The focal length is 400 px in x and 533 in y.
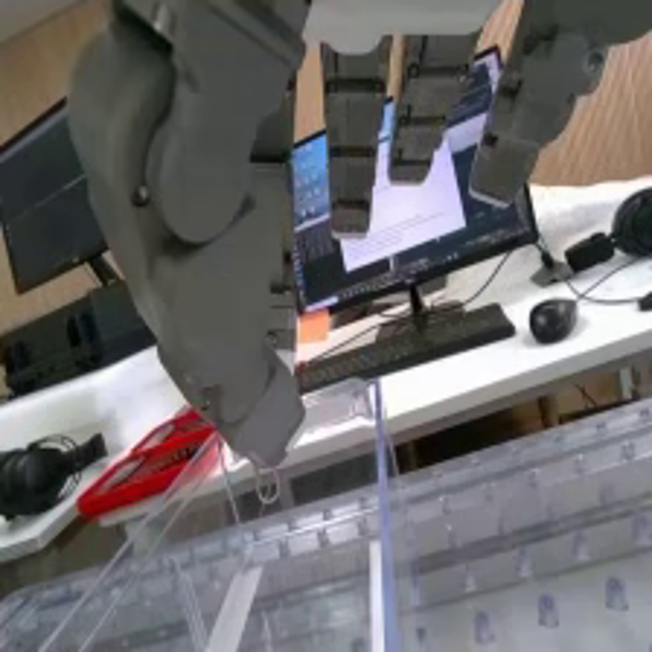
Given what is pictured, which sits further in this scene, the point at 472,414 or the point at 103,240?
the point at 103,240

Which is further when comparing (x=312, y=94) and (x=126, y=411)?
(x=312, y=94)

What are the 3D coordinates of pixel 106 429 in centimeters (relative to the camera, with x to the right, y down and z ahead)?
(-48.8, 17.2, 86.3)

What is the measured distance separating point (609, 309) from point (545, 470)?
1.634ft

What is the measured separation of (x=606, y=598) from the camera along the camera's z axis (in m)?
0.149

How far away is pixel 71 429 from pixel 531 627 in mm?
970

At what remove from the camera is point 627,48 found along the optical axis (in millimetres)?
2133

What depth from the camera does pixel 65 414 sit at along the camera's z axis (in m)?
0.865

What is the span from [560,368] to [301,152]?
0.668 meters

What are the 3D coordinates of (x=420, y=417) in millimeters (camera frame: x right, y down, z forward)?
(121, 94, 537)

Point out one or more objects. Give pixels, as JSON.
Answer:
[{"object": "clear container", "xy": [382, 502]}, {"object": "small wire paper clip", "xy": [269, 487]}]

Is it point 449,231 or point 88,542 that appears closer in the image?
point 88,542

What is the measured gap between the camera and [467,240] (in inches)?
33.58

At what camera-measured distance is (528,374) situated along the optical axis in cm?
52.0

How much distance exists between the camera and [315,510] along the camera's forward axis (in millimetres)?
251

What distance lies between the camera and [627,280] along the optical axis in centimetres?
69.7

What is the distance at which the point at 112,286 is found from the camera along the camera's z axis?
0.983 metres

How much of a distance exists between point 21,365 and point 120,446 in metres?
0.369
